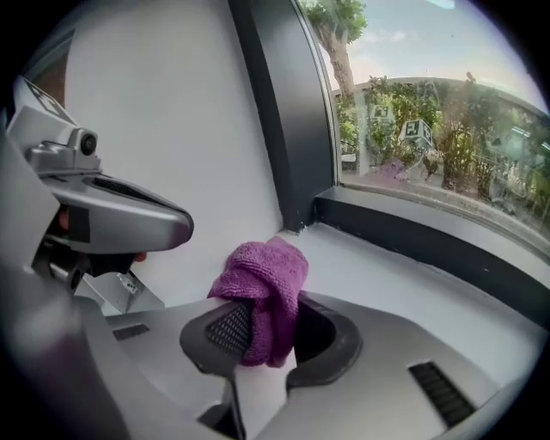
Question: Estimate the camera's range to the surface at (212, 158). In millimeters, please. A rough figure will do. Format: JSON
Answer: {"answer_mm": 146}

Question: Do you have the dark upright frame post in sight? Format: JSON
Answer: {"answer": true}

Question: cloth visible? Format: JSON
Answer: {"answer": true}

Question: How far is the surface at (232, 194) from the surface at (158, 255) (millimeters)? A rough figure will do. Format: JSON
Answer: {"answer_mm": 132}

